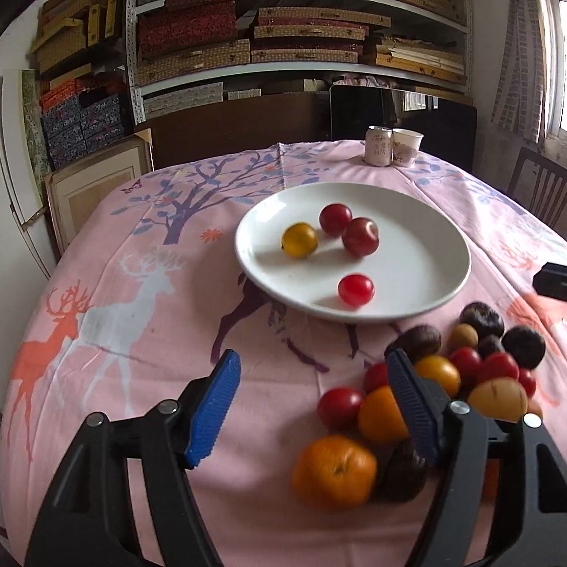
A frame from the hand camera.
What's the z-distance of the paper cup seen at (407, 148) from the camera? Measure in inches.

20.9 inches

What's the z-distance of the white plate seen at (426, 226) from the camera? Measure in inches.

12.6 inches

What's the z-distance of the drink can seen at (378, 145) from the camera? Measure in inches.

20.9 inches

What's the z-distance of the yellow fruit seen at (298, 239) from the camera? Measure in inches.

10.6 inches

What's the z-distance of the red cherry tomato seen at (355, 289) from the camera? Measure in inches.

8.8 inches

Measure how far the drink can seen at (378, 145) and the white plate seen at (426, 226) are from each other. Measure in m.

0.318 meters

